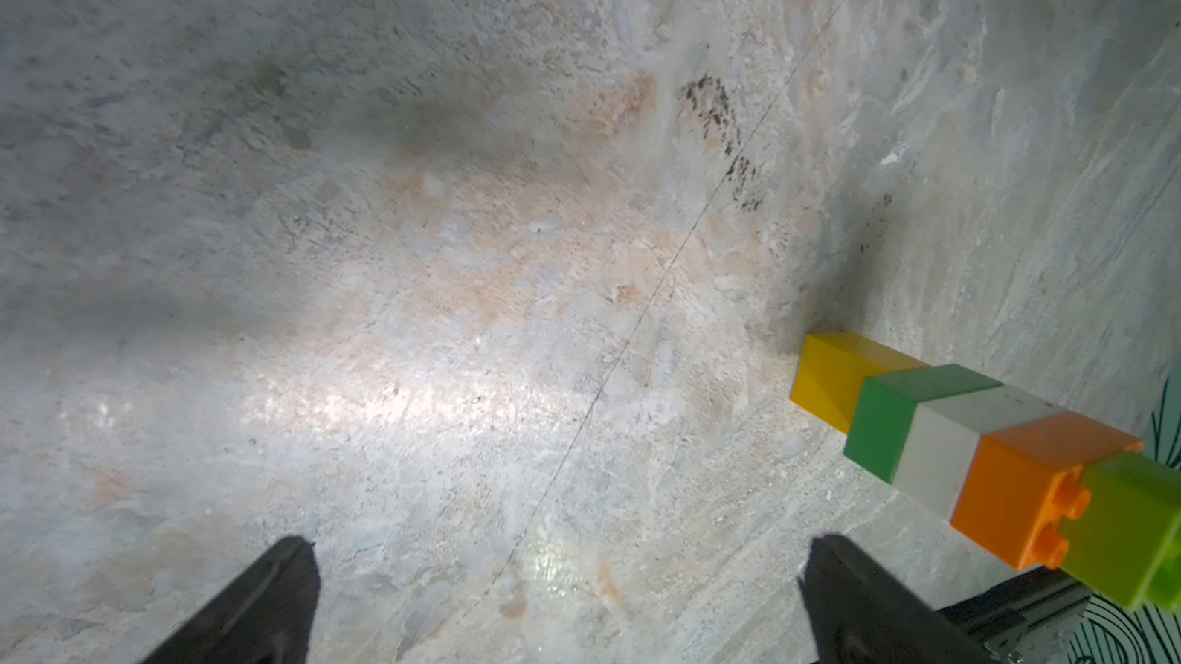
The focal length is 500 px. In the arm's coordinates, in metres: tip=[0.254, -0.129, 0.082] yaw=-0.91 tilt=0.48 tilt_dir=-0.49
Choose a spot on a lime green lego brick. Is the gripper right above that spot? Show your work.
Lime green lego brick: pixel (1147, 534)
Going straight down, the gripper lands at: (461, 380)
Offset right in the picture ≈ 0.162 m
Offset up in the picture ≈ -0.030 m
Picture right, in the arm's axes = (cos(yaw), sin(yaw)) = (cos(-0.91), sin(-0.91)) = (0.614, -0.790)
Picture up, in the arm's axes = (-sin(yaw), cos(yaw)) = (0.790, 0.614)
Move = offset right × picture right + offset up × picture up = 0.162 × (0.614, -0.790) + (-0.030) × (0.790, 0.614) = (0.076, -0.146) m
Target = tip + move = (0.254, -0.129) + (0.076, -0.146) = (0.330, -0.275) m
Length of the move = √(0.076² + (-0.146)²) = 0.165 m
Lined up (within 0.02 m)? 0.165 ≥ 0.02, so no
